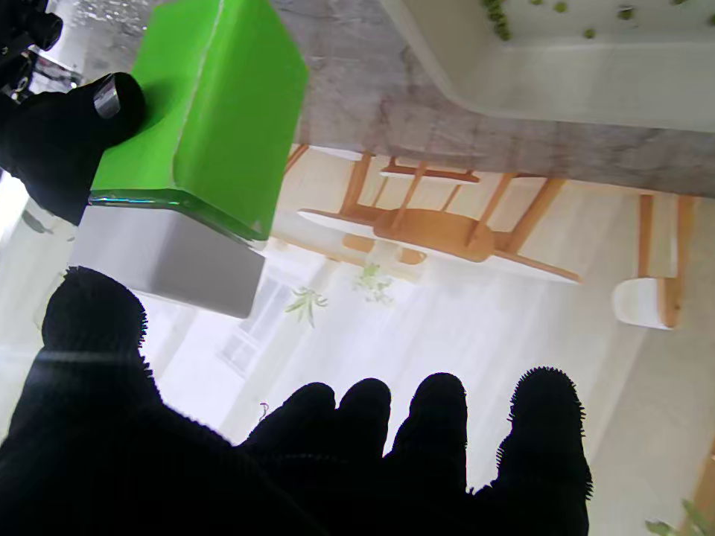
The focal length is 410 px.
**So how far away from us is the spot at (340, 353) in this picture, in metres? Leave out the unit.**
0.525

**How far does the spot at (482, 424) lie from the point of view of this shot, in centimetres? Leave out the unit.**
41.2

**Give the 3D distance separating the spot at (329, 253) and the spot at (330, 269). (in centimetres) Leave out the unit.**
2.9

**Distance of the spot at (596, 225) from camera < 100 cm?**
Yes.

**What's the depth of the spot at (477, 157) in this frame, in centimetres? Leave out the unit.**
50.9

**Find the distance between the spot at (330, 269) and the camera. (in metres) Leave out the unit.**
0.602

